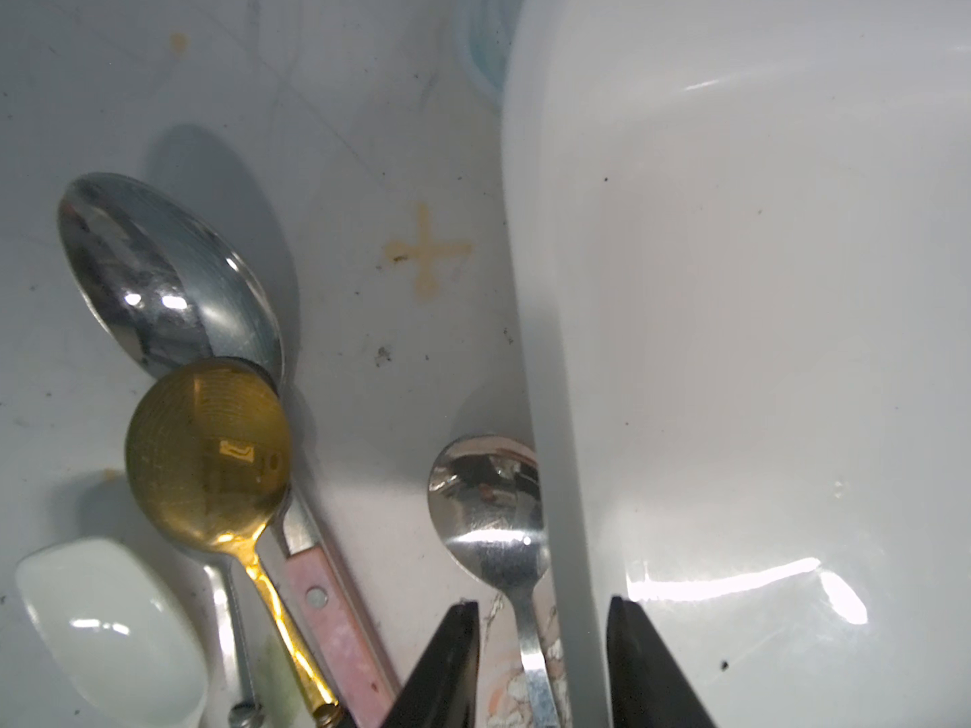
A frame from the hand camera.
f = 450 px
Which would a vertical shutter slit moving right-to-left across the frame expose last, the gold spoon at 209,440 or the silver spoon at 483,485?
the gold spoon
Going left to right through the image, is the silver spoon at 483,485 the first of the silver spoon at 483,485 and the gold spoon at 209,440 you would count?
no
